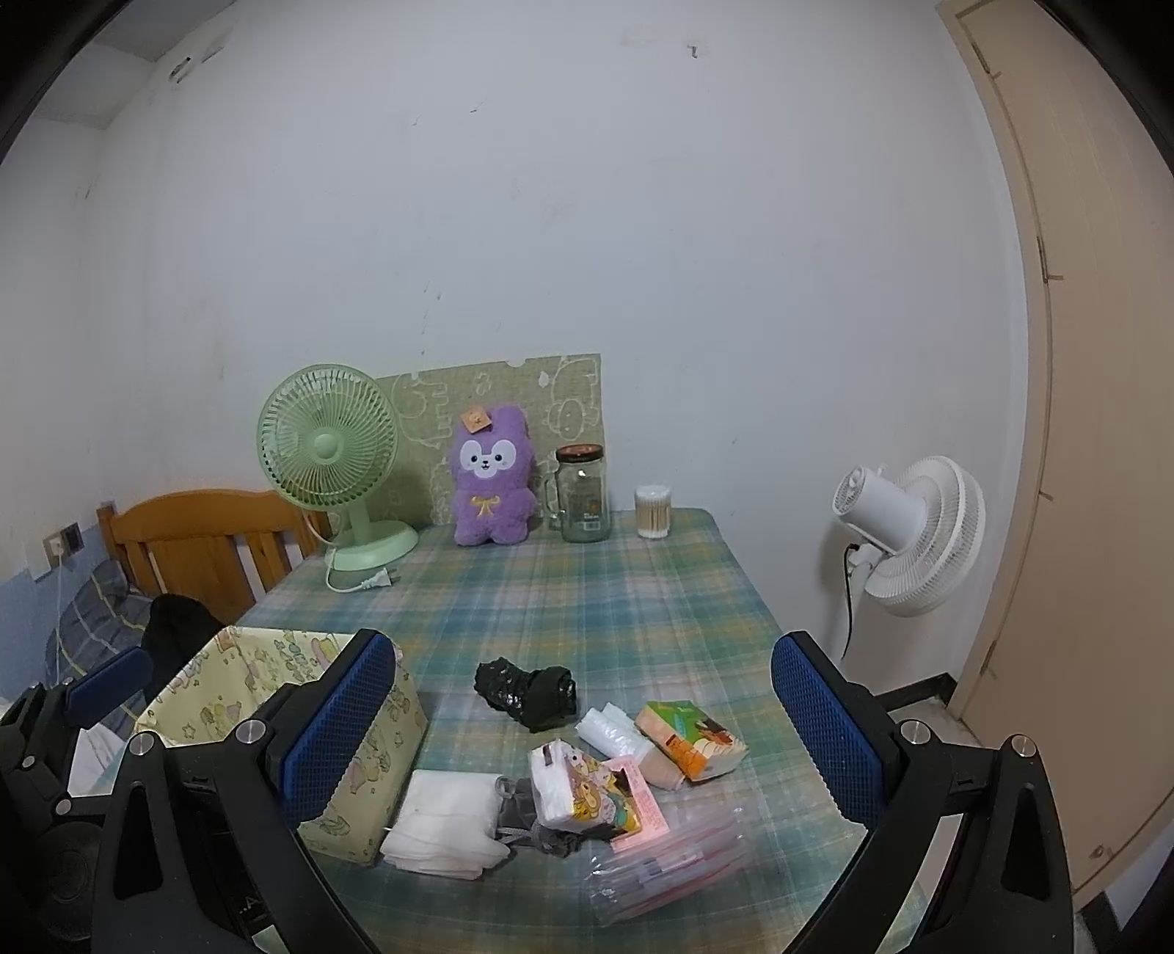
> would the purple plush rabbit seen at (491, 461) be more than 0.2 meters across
no
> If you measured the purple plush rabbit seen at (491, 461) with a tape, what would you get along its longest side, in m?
around 0.218 meters
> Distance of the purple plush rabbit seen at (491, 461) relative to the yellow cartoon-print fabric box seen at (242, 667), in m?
around 0.470 meters
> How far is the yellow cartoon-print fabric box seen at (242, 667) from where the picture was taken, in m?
around 0.317 meters
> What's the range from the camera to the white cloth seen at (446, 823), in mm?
around 224 millimeters
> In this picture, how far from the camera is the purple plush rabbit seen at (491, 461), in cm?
around 69.1 centimeters
